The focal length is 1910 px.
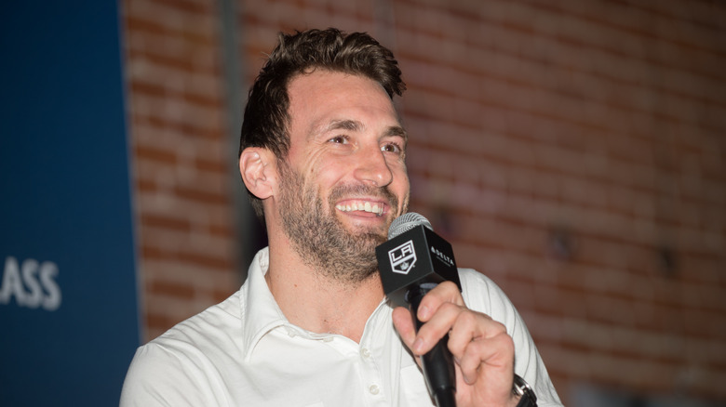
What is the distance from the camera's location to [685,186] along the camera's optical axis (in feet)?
33.8

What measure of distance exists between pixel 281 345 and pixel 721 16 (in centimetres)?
747

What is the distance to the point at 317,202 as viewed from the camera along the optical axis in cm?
451

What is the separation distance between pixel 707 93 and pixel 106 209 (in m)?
6.65

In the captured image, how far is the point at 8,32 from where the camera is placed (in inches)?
182

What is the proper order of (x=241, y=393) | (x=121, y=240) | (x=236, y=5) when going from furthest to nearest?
(x=236, y=5)
(x=121, y=240)
(x=241, y=393)

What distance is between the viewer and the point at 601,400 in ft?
28.3

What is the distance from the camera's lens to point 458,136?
876cm

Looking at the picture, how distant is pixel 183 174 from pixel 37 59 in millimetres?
2314

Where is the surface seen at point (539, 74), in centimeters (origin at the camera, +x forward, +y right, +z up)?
(948, 88, 64)

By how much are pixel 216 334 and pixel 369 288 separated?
0.43 metres

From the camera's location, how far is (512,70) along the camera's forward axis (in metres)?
9.28

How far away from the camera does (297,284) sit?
15.0 feet

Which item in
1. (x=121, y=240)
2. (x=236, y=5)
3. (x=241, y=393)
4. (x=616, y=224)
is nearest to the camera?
(x=241, y=393)

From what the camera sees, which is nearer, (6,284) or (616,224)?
(6,284)

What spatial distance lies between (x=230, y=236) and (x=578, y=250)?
2.65 m

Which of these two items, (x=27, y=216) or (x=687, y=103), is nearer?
(x=27, y=216)

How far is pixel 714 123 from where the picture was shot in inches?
427

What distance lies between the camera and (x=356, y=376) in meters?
4.07

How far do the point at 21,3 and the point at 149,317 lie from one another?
2048mm

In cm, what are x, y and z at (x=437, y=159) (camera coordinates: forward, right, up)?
(854, 34, 20)

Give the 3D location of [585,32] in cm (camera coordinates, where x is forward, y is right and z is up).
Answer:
(1000, 117, 90)

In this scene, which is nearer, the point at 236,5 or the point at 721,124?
the point at 236,5
